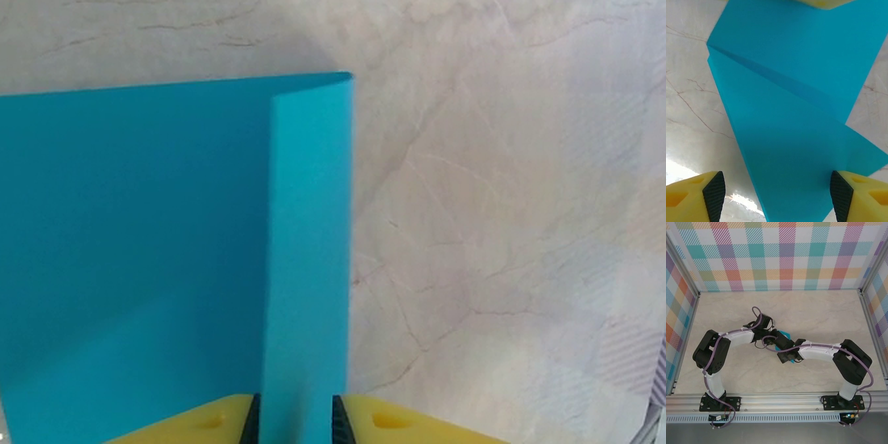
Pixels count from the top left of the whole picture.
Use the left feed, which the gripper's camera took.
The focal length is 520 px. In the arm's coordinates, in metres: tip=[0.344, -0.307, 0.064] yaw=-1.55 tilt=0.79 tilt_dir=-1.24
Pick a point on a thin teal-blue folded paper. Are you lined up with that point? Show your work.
Thin teal-blue folded paper: at (118, 264)
Going straight down, the gripper lands at: (176, 345)
Error right in the picture ≈ -0.013 m
Error up in the picture ≈ 0.023 m
Picture right, in the arm's axes = (cos(yaw), sin(yaw)) = (cos(-1.55), sin(-1.55)) = (0.021, -1.000)
Picture up, in the arm's axes = (-sin(yaw), cos(yaw)) = (1.000, 0.021)
Move = error right × picture right + error up × picture up = -0.013 × (0.021, -1.000) + 0.023 × (1.000, 0.021) = (0.023, 0.013) m
Goal = tip + move = (0.344, -0.307) + (0.023, 0.013) = (0.367, -0.294) m
Distance to move = √(0.023² + 0.013²) = 0.026 m
Lined up (within 0.02 m)? 0.026 ≥ 0.02, so no
